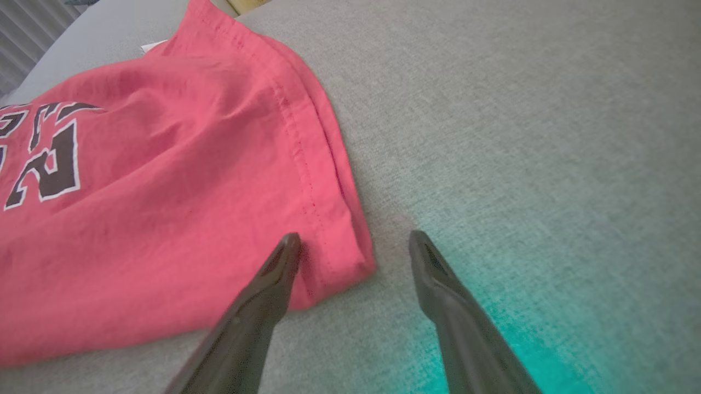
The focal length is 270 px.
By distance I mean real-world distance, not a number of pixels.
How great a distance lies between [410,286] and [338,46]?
16.6cm

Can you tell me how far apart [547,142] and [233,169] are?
0.463 ft

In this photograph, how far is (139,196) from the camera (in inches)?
4.93

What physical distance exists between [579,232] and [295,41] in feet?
0.694

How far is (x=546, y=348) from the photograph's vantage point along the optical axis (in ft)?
0.265

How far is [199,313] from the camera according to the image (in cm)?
10.5

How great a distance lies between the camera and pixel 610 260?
0.281 feet

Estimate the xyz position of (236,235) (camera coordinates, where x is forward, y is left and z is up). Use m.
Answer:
(0.118, 0.050, -0.007)

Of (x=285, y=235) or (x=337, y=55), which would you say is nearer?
(x=285, y=235)

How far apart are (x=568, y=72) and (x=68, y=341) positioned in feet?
0.843

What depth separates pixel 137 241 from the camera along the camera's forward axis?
0.124m

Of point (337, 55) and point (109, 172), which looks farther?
point (337, 55)

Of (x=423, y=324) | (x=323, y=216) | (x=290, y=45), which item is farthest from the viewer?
(x=290, y=45)

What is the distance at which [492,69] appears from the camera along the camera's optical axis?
136 millimetres

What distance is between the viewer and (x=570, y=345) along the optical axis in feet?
0.263

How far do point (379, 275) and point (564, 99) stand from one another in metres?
0.114

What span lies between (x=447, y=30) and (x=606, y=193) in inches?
5.12

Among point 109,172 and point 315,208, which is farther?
point 109,172

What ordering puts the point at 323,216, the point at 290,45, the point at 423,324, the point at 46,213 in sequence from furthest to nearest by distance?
the point at 290,45 → the point at 46,213 → the point at 323,216 → the point at 423,324

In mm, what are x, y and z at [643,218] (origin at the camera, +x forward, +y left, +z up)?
(88, -100, 0)

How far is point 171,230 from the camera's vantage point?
0.411 feet

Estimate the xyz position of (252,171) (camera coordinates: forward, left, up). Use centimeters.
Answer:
(13.1, 4.8, 2.3)

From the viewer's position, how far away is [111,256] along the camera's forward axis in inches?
4.84
